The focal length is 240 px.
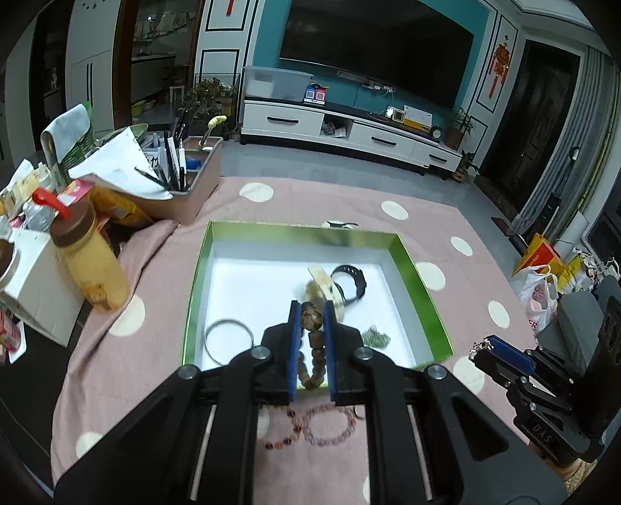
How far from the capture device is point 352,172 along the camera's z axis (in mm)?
1724

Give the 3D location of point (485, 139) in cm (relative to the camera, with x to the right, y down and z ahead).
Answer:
(206.6, -126.2, 204.6)

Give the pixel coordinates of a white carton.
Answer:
[35,287]

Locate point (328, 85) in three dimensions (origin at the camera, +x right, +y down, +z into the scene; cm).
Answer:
(15.1, -137.9, 171.0)

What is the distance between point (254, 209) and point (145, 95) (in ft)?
10.475

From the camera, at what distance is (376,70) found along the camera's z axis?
1.567 meters

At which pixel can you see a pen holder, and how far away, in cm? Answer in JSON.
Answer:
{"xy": [189, 178], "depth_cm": 37.0}

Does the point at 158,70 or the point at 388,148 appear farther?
the point at 158,70

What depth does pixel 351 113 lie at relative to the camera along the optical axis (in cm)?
166.2

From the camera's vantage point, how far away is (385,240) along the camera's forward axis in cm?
36.3

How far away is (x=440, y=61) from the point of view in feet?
4.732

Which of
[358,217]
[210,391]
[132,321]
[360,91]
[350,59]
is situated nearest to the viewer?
[210,391]

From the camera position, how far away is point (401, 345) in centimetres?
29.6

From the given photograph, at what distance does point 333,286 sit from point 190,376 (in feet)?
0.736

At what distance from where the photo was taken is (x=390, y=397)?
0.186ft

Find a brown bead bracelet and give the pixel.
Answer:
[314,341]

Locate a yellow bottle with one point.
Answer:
(91,256)

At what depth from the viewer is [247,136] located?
5.602 feet

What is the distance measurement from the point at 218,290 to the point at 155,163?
0.846ft

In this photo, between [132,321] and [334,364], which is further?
[132,321]

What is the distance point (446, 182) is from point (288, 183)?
7.464ft

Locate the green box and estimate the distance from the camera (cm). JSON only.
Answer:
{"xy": [422, 287], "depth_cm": 28.7}
